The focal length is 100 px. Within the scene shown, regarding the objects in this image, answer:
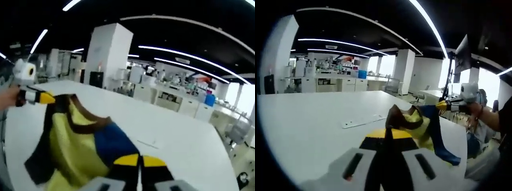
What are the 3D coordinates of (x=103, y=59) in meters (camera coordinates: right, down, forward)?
(-0.735, -1.103, 2.886)

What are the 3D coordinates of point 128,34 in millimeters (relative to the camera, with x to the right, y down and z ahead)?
(-33, -2158, 3094)

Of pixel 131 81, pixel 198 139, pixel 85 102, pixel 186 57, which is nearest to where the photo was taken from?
pixel 198 139

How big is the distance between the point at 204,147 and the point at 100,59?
3.21m

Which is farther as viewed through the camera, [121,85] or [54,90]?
[121,85]

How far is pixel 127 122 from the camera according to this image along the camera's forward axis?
57.4 centimetres

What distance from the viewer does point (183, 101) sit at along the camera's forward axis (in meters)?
2.02

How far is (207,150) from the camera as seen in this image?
1.175 feet

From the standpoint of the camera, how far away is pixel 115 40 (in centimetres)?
274.8

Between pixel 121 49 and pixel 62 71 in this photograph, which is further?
pixel 62 71

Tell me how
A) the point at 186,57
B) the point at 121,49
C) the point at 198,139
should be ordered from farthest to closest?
the point at 186,57
the point at 121,49
the point at 198,139

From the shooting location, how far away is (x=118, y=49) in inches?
117.78

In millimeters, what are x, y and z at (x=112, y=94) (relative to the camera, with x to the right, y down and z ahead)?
(-169, -17, 1121)

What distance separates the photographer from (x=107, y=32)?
105.79 inches

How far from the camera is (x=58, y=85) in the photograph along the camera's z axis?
1.19 meters

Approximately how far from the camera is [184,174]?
0.23 meters

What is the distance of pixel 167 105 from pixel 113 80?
8.401ft

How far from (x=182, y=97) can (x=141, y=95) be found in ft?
3.34

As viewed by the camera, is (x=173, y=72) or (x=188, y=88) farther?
(x=173, y=72)

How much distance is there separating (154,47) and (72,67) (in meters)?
4.90

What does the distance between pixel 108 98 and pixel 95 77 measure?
2.02m

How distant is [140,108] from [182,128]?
37.8 cm

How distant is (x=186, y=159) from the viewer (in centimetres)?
31.6
